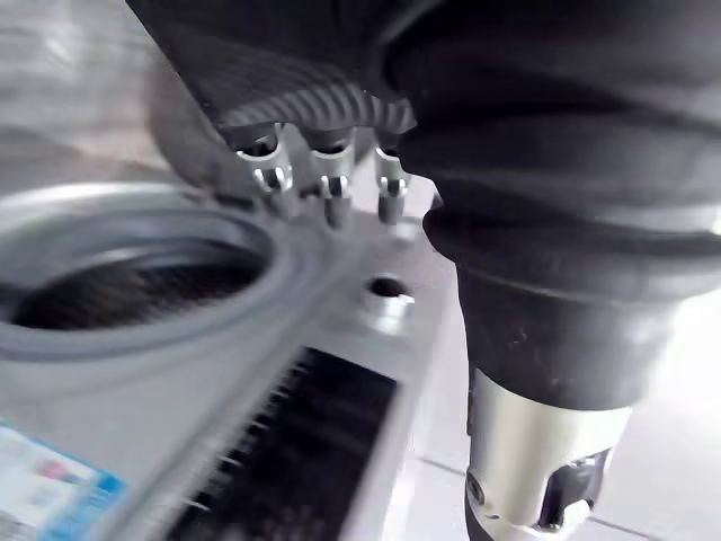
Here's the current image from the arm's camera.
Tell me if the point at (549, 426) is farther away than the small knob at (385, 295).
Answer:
No.
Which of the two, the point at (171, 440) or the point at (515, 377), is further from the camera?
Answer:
The point at (171, 440).
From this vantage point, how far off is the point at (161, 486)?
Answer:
Approximately 18.4 cm.
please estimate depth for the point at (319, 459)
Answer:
Approximately 20.1 cm.
